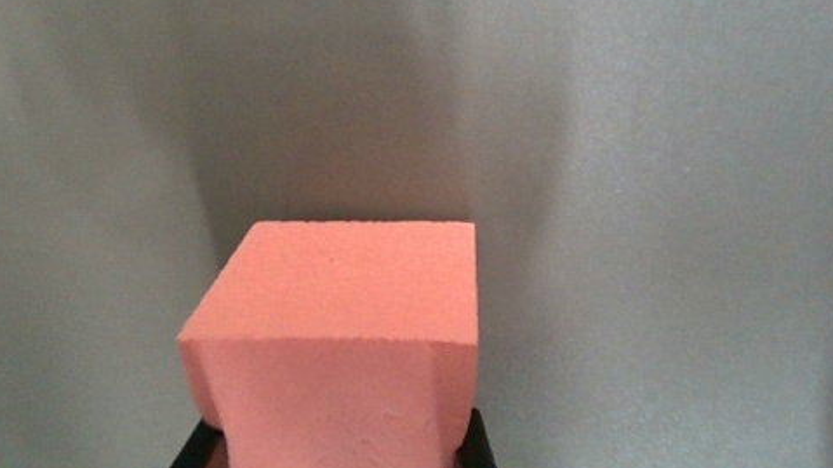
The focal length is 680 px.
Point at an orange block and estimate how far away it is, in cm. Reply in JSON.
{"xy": [329, 348], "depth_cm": 12.5}
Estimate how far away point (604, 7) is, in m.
0.16
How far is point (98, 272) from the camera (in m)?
0.20
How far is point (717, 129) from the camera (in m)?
0.16
